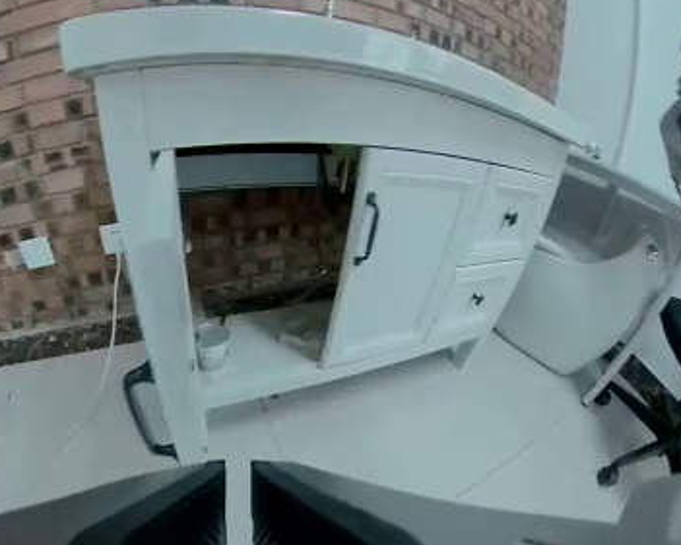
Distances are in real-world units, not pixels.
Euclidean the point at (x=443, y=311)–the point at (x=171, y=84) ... 28 inches.
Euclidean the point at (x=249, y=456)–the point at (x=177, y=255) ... 21 inches.
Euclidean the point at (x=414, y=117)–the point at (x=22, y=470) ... 44 inches.
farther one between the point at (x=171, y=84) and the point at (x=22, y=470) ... The point at (x=22, y=470).
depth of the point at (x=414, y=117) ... 17 inches.
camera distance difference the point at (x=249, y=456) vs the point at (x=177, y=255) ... 9 inches.
